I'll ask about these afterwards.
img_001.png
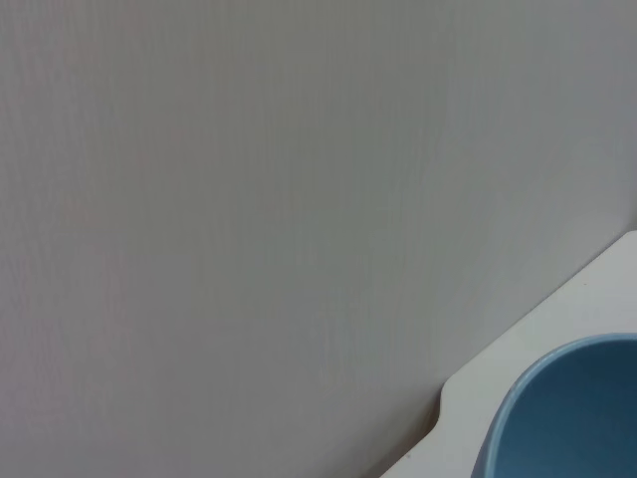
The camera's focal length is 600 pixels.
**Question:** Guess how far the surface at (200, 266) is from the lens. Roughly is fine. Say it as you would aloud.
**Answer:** Twenty-seven centimetres

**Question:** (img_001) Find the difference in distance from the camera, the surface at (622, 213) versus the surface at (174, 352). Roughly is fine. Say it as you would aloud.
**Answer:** Thirty-nine centimetres

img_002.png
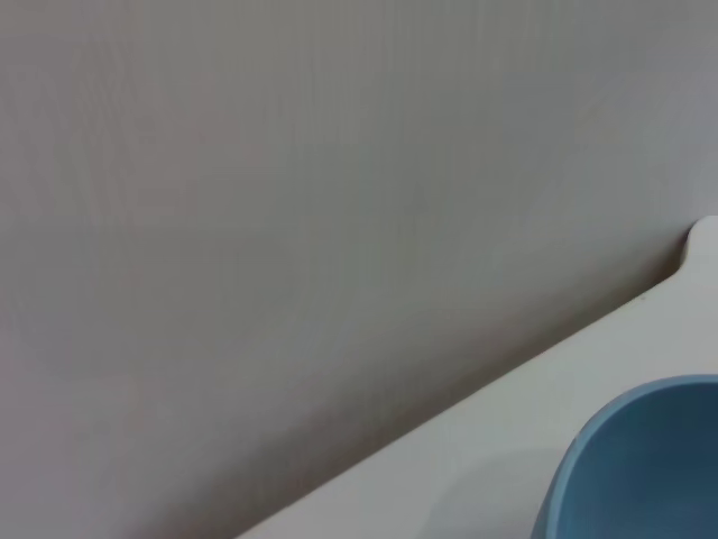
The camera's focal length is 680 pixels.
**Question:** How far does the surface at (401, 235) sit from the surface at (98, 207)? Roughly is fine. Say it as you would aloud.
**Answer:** Thirteen centimetres

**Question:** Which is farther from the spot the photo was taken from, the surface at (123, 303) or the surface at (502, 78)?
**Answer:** The surface at (502, 78)

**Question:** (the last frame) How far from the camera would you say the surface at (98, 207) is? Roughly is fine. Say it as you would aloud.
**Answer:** Twenty centimetres

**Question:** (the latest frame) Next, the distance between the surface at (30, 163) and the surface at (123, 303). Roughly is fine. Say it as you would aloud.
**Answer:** Six centimetres

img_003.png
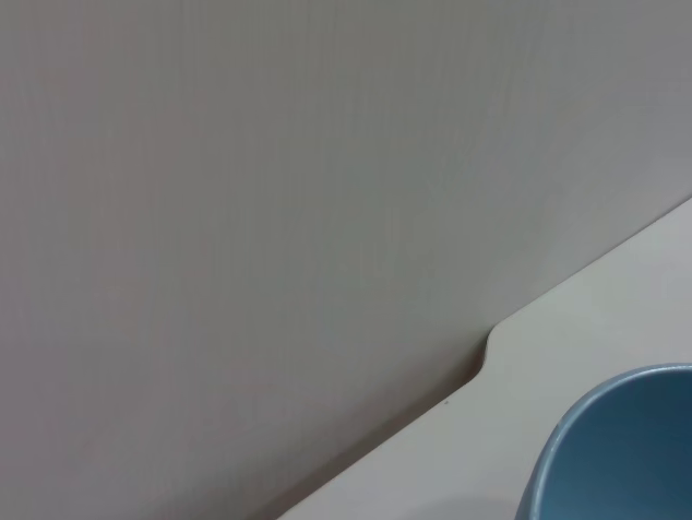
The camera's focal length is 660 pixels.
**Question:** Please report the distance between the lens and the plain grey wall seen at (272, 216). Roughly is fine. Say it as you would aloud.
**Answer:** Twenty-seven centimetres

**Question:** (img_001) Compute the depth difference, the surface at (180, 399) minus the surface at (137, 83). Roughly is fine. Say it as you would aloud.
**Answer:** Seven centimetres

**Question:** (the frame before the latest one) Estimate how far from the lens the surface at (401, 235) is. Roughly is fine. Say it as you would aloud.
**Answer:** Twenty-nine centimetres

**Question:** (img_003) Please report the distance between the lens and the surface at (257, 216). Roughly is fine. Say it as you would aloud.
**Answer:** Twenty-six centimetres

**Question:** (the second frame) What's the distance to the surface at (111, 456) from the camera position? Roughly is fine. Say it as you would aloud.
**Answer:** Twenty-seven centimetres

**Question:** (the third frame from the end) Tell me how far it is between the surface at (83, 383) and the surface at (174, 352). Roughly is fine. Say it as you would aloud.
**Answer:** Four centimetres

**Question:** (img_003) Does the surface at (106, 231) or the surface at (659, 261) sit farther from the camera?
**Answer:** The surface at (659, 261)

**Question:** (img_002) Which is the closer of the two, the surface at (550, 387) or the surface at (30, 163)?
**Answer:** The surface at (30, 163)

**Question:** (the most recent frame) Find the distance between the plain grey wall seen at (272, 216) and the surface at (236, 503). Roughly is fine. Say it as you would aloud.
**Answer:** Seventeen centimetres

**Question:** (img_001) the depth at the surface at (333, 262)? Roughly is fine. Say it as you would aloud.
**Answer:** Thirty-four centimetres

